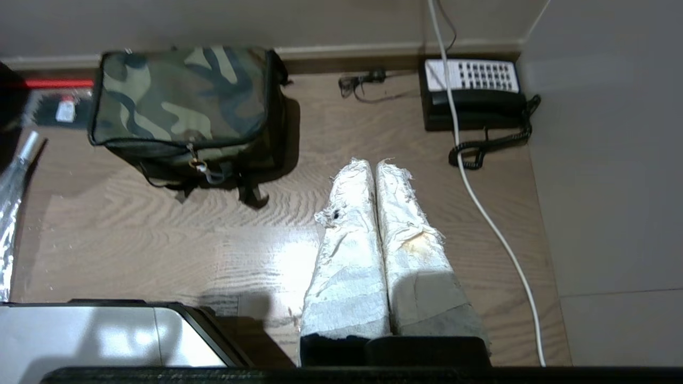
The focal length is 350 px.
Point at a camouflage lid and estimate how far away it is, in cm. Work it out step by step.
Location: (183, 95)
Endpoints: (100, 94), (265, 95)
Apparent size = √((265 − 100)² + (95 − 94)²) = 165 px
True size ≈ 30.4 cm
Depth = focal length × true size ÷ apparent size = 350 × 30.4 ÷ 165 = 64.5 cm
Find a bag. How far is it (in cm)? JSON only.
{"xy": [188, 119], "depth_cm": 60.4}
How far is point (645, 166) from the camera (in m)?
0.447
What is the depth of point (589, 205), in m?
0.554
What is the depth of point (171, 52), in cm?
63.2
